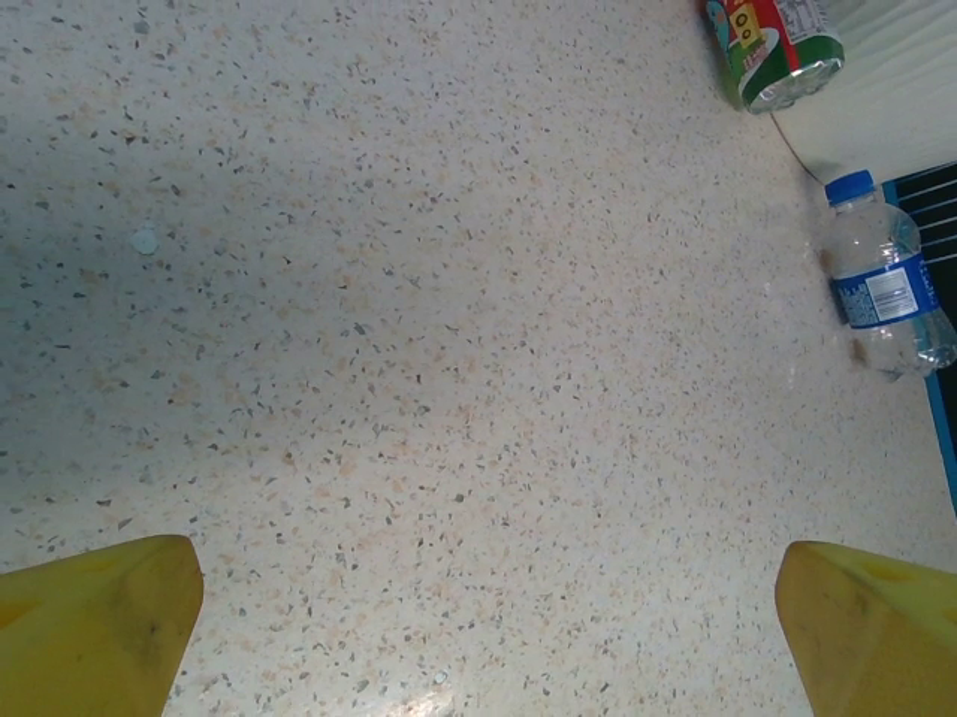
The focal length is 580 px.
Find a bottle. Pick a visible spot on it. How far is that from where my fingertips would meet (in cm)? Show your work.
Where the fingertips would meet: pixel (486, 571), depth ≈ 9.3 cm
Bottle: pixel (872, 257), depth ≈ 42.1 cm
Ahead = object depth - fingertip depth = 42.1 - 9.3 = 32.8 cm
Right of the fingertips ≈ 28.7 cm
Down from the fingertips ≈ -10.7 cm
Total distance = sqrt(ahead^2 + right^2 + down^2) = sqrt(32.8^2 + 28.7^2 + (-10.7)^2) = 44.9 cm
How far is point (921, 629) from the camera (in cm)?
6.4
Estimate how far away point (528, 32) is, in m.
0.295
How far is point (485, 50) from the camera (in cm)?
27.3
